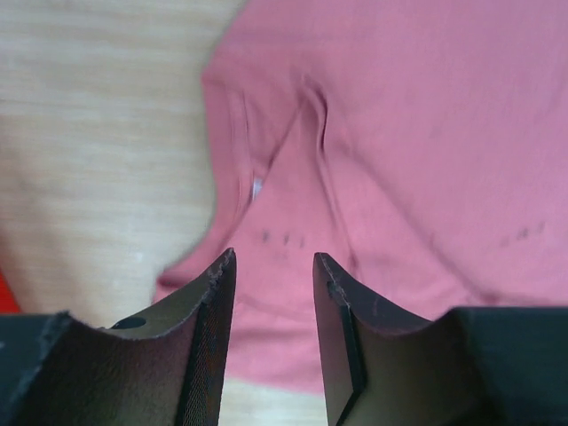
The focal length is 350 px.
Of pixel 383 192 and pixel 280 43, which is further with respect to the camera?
pixel 383 192

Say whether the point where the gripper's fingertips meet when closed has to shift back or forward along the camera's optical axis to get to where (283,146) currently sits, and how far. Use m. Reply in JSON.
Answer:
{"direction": "forward", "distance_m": 0.102}

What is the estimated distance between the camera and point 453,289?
27.9 cm

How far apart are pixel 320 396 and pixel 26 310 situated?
0.253 meters

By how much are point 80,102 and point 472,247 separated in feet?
1.016

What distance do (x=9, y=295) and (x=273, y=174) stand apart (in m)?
0.225

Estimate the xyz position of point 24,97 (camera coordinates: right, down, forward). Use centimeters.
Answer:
(-18.1, -8.2, 24.0)

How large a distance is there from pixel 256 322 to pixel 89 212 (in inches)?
6.01

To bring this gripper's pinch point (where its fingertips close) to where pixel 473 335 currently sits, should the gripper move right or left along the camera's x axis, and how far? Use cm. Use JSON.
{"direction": "right", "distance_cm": 2.2}

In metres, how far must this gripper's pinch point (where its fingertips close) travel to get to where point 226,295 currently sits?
0.036

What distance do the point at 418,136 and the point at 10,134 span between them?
0.959 feet

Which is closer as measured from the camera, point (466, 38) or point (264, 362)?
point (466, 38)

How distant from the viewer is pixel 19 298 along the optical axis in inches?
10.79

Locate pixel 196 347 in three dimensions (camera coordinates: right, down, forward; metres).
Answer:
(-0.019, 0.028, 0.074)

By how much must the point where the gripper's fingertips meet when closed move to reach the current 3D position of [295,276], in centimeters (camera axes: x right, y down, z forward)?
(1.2, 2.9, 12.0)

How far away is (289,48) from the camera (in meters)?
0.236

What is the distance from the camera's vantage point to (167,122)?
24.6cm

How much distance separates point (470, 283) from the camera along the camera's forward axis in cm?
27.8

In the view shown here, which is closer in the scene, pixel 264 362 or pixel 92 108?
pixel 92 108

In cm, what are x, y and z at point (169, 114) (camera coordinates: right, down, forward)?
(-8.2, -7.0, 24.5)

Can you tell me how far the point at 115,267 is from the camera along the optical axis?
10.64 inches

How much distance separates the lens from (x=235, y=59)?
237mm

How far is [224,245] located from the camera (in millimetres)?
267

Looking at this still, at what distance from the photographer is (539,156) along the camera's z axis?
256mm

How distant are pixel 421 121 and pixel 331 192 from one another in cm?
8.1
